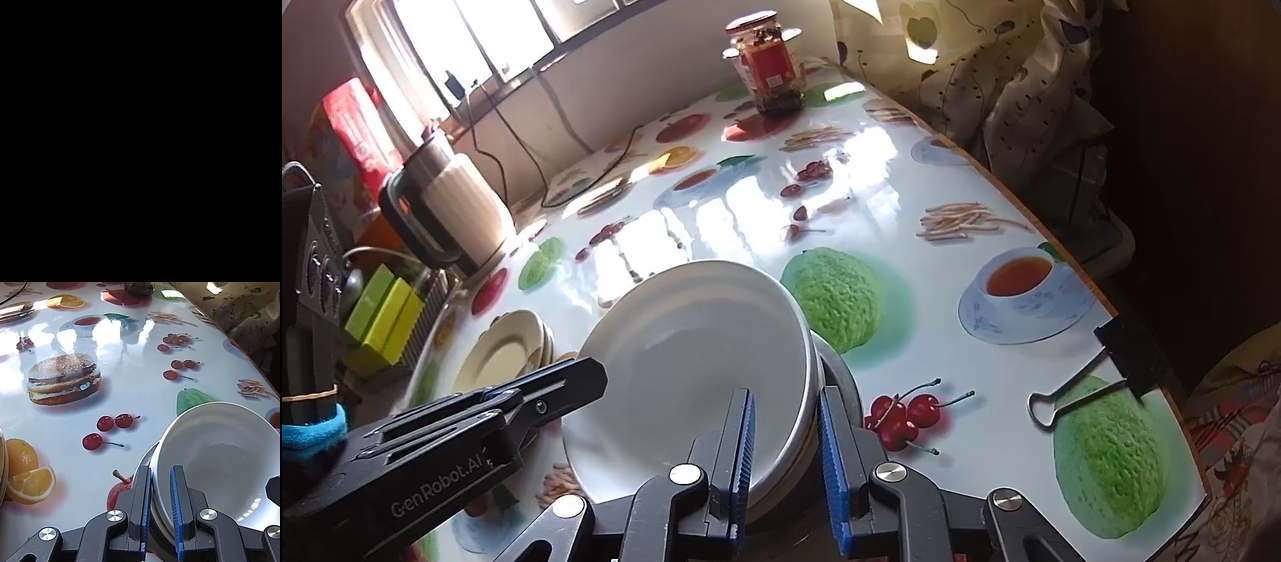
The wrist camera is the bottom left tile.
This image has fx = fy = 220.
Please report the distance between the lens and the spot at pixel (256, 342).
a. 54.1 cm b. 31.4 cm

a.

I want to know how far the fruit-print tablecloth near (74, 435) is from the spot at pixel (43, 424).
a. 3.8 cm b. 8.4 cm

a.

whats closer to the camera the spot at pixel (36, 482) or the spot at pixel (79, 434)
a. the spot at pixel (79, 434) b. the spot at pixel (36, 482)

b.

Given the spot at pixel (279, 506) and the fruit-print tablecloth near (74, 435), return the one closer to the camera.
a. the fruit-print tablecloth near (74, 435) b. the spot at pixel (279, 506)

b.

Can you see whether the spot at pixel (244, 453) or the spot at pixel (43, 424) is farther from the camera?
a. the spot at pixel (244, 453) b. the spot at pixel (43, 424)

b.

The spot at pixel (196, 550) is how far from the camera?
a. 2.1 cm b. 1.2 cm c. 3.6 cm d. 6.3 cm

d.

